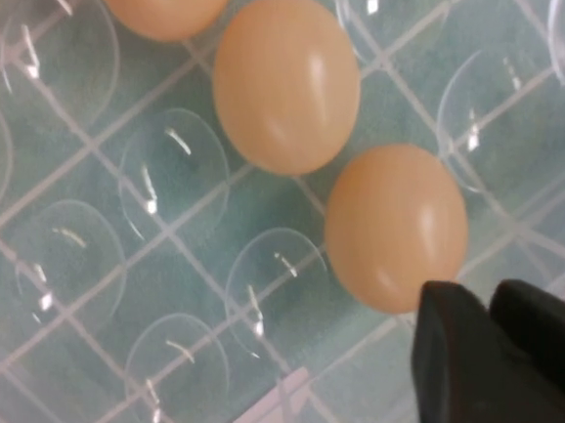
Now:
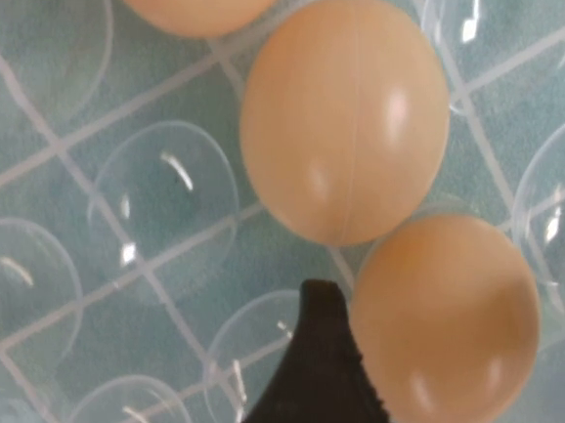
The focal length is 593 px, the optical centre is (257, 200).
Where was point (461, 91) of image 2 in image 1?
[382, 56]
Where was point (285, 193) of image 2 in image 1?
[252, 136]
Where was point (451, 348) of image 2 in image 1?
[393, 231]
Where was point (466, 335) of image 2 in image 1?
[403, 220]
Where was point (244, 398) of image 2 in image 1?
[261, 325]
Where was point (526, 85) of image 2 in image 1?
[431, 44]
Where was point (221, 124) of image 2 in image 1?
[208, 110]
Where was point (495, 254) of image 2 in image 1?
[417, 162]
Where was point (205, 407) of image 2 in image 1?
[232, 338]
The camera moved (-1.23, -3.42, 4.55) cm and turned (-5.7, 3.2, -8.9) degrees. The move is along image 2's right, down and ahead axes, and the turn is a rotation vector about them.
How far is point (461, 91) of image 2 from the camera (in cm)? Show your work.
In image 1: (382, 56)
Lens distortion: small
Without the rotation = (382, 56) rotated by (5.7, -3.2, 8.9) degrees = (377, 13)
Disparity in x = 377 − 461 = -84 px
Pixels from centre = 377 − 257 = 120 px
Depth = (focal length × move right − pixels from centre × move ahead) ÷ disparity = (593 × (-1.23) − 120 × 4.55) ÷ (-84) = (-729.39 − 546) ÷ (-84) = -1275.39 ÷ (-84) = 15.2 cm
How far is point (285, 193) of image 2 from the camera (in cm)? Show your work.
In image 1: (252, 136)
Lens distortion: small
Without the rotation = (252, 136) rotated by (5.7, -3.2, 8.9) degrees = (233, 73)
Disparity in y = 73 − 193 = -120 px
Pixels from centre = 73 − 200 = -127 px
Depth = (focal length × move down − pixels from centre × move ahead) ÷ disparity = (593 × (-3.42) − (-127) × 4.55) ÷ (-120) = (-2028.06 − (-577.85)) ÷ (-120) = -1450.21 ÷ (-120) = 12.1 cm
